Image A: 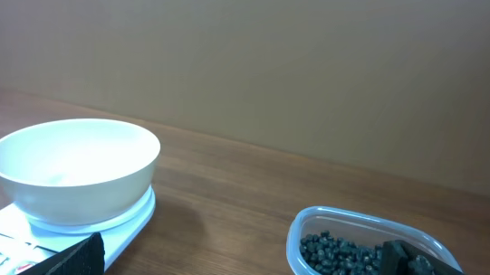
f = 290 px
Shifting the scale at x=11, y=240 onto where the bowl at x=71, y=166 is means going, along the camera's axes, 8mm right, 70mm up and 90mm forward.
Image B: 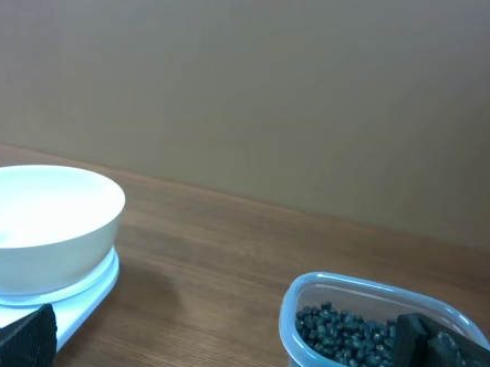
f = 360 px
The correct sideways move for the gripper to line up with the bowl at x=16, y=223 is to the left.
